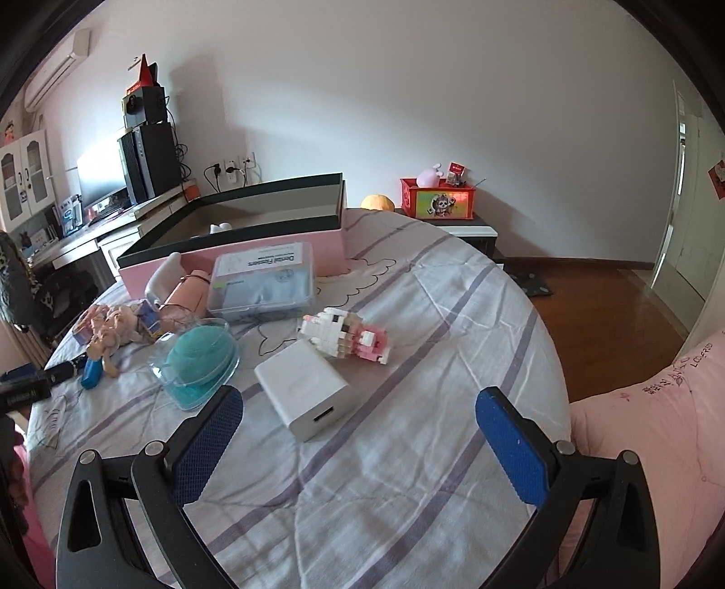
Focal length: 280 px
With the white charger at (308, 389) as zero, what's the depth of the floss box at (263, 281)?
Answer: 6.9 cm
depth check: the bed at (408, 317) beyond the surface at (161, 108)? Reply YES or NO.
Answer: NO
Figure out the depth difference between the surface at (505, 220) and the closer surface at (348, 93)
Answer: 39.3 cm
Say whether the surface at (395, 464) is located less than 9 cm from the camera that shot this. Reply YES or NO.
Answer: NO
